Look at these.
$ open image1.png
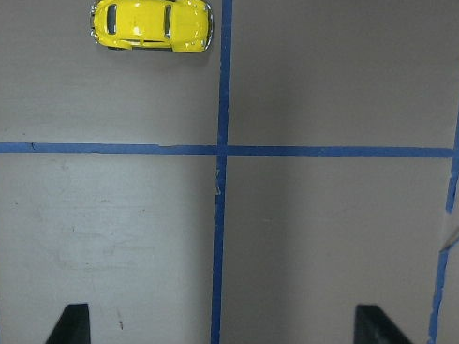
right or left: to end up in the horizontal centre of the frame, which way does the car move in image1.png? right
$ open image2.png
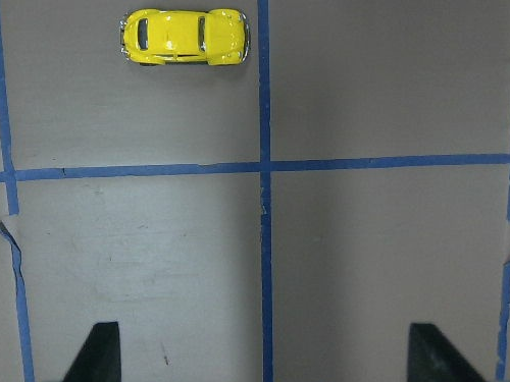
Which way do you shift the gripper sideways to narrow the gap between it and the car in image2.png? left
